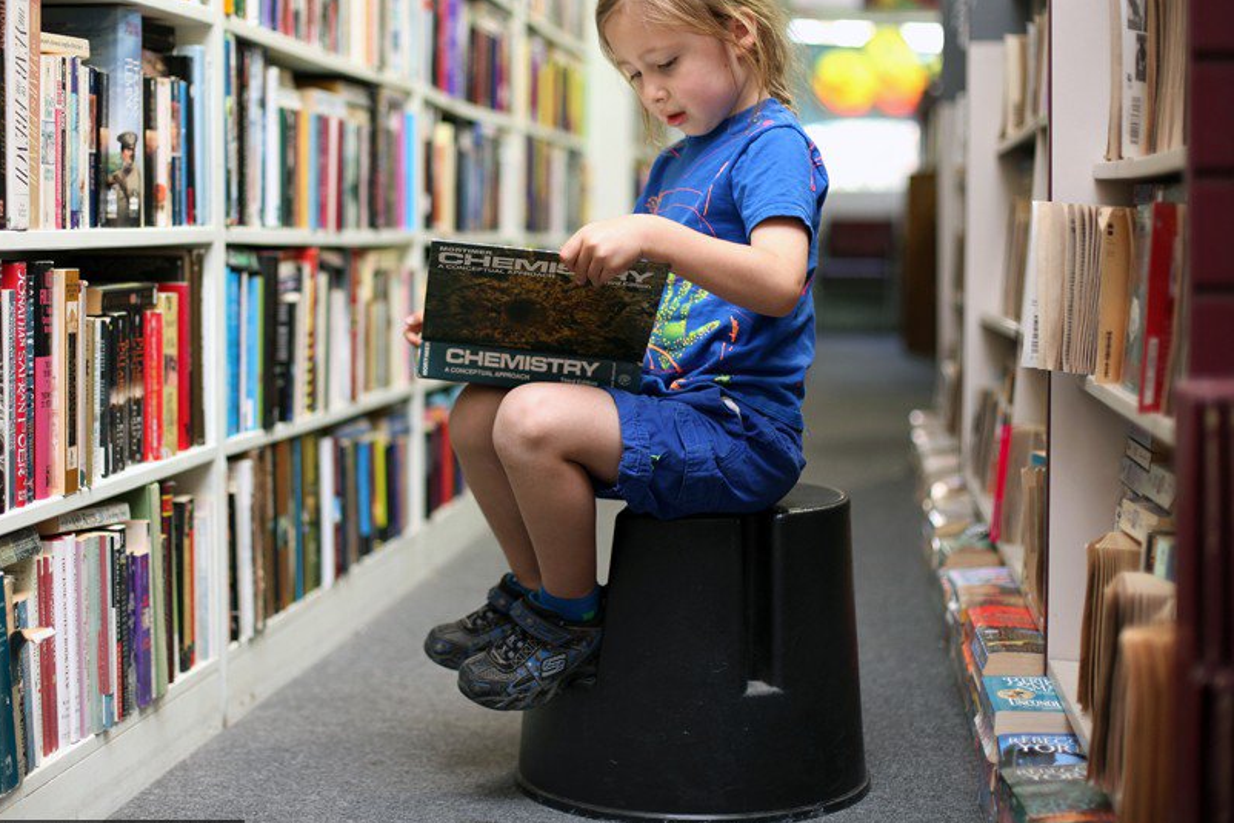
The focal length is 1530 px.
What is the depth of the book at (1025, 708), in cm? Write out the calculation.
Endpoints: (982, 707), (1063, 706)
True size ~ 8.6 cm
Apparent size = sqrt((1063 - 982)**2 + (707 - 706)**2) = 81 px
Distance from the camera = focal length * true size / apparent size = 1530 * 8.6 / 81 = 162.4 cm
